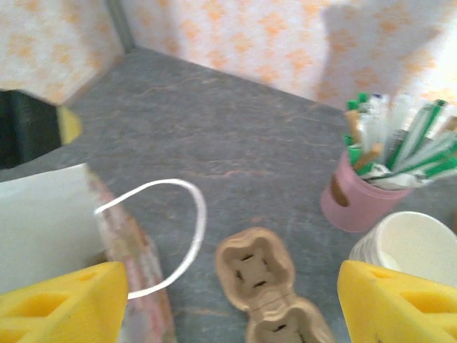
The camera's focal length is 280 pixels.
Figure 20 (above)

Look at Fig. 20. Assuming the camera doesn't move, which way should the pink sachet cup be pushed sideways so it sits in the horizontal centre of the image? left
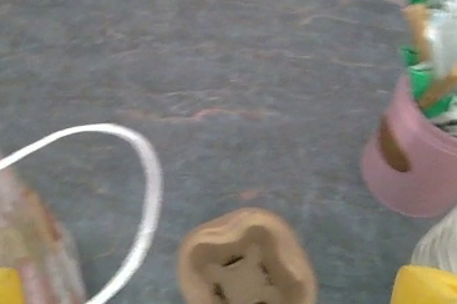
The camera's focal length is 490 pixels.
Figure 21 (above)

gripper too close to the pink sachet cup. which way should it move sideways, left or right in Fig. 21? left
